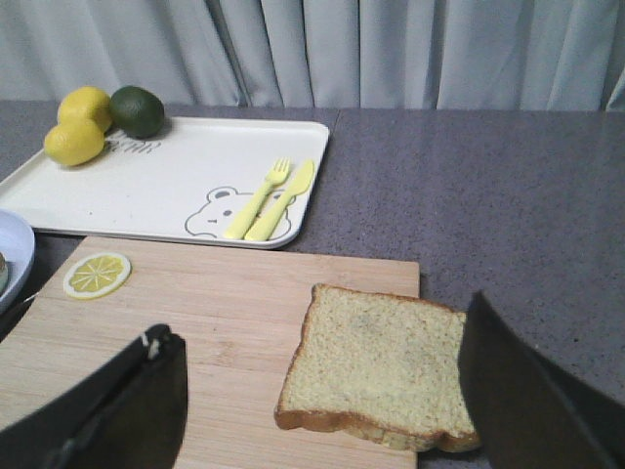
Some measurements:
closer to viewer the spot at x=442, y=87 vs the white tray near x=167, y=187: The white tray near x=167, y=187.
